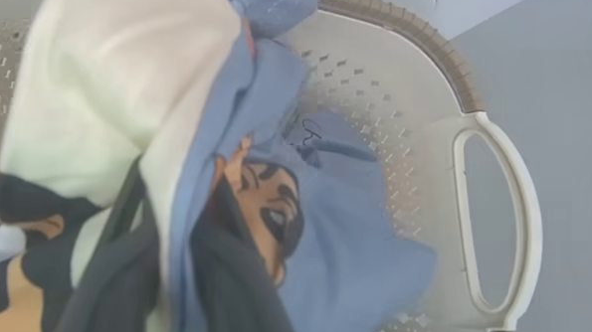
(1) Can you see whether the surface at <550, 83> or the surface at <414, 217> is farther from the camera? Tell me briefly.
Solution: Looks like the surface at <550, 83>.
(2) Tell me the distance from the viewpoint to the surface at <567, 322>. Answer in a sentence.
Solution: The depth is 48.1cm.
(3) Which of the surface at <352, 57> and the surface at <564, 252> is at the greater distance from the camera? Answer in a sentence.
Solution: I'd go with the surface at <564, 252>.
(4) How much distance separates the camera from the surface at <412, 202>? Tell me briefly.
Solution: Close to 32.2cm.
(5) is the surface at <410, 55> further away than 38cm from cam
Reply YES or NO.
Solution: NO.
